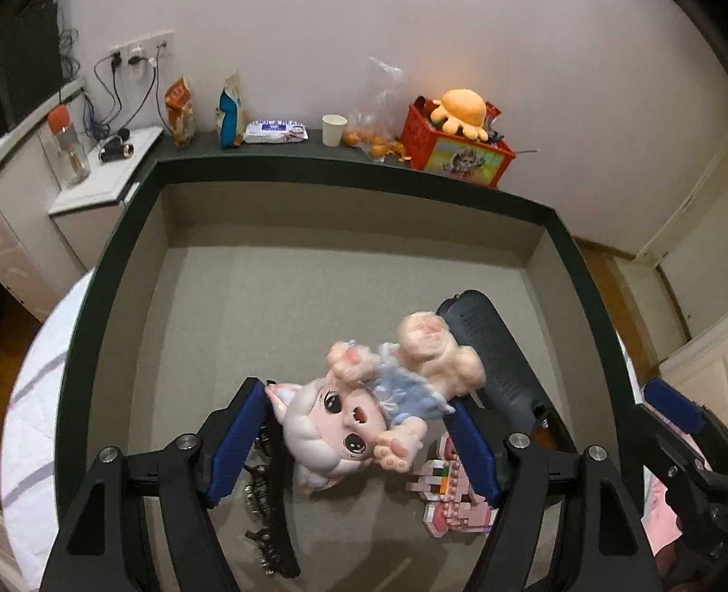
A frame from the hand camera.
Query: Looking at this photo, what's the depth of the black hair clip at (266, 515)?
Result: approx. 9.2 cm
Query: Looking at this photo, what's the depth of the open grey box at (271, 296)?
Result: approx. 16.0 cm
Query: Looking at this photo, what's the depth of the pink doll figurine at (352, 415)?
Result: approx. 9.0 cm
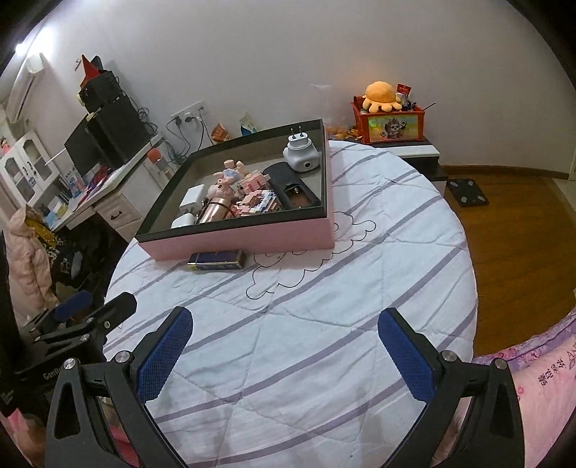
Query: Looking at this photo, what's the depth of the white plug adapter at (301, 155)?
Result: approx. 31.6 cm
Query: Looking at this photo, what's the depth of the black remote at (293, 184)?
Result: approx. 30.1 cm
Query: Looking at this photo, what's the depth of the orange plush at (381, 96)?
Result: approx. 75.3 cm
